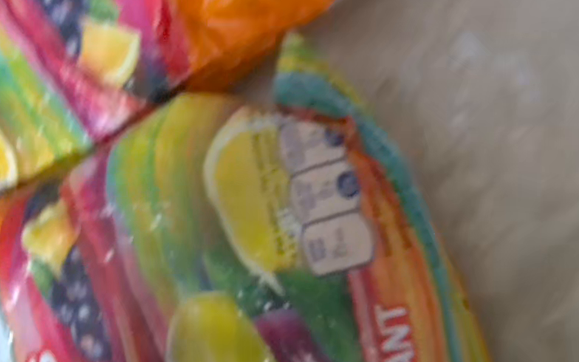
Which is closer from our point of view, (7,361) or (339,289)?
(339,289)

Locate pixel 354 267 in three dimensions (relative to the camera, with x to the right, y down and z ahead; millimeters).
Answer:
(11, 14, 83)

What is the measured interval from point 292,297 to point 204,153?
0.030 m

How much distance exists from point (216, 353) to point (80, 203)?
43 millimetres

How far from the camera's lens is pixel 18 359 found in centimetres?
11.7

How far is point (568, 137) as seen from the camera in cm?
9.1

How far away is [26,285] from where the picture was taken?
0.373ft

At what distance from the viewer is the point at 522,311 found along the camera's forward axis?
0.317 feet

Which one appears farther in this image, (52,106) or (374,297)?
(52,106)

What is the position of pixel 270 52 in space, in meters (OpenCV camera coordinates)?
(-0.004, -0.027, 0.113)

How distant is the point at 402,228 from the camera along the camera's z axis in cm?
8.5

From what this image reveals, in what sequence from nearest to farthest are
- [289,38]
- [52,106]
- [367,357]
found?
[367,357] < [289,38] < [52,106]

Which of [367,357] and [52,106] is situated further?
[52,106]

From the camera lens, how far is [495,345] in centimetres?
10.0

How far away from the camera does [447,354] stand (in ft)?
0.270

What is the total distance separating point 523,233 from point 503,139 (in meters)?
0.017

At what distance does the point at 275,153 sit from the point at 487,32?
48mm

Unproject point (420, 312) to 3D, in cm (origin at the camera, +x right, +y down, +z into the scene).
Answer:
(2.2, 2.1, 8.2)

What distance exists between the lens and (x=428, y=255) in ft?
0.281

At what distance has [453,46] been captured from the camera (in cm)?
10.1

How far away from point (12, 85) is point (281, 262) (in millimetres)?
94

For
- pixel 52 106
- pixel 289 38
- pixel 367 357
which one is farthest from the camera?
pixel 52 106

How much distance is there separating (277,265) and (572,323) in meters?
0.057
